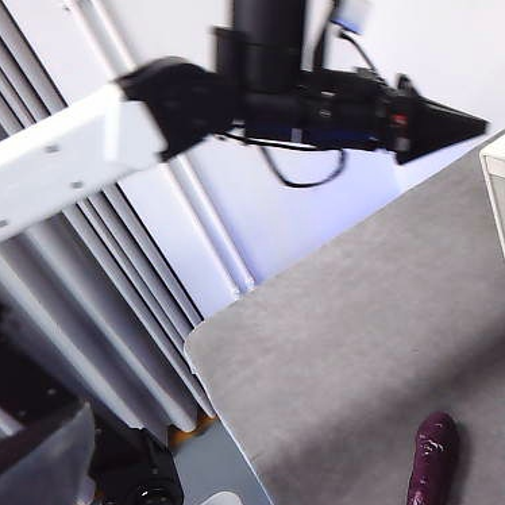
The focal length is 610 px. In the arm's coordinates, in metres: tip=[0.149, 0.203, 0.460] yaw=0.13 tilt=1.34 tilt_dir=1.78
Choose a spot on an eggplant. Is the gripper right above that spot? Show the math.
Eggplant: pixel (427, 488)
Going straight down, the gripper lands: below the picture
Gap right in the picture ≈ 0.023 m
Gap up in the picture ≈ -0.025 m, ignoring height (the point only appears above the landing spot because of the viewpoint)
Picture right, in the arm's axes = (cos(yaw), sin(yaw)) = (cos(0.13), sin(0.13)) = (0.992, 0.130)
Picture up, in the arm's axes = (-sin(yaw), cos(yaw)) = (-0.130, 0.992)
Move = gap right × picture right + gap up × picture up = 0.023 × (0.992, 0.130) + (-0.025) × (-0.130, 0.992) = (0.026, -0.022) m
Target = tip + move = (0.149, 0.203) + (0.026, -0.022) = (0.175, 0.181) m
Distance to move = √(0.026² + (-0.022)²) = 0.034 m
Lined up (within 0.02 m)? 0.034 ≥ 0.02, so no
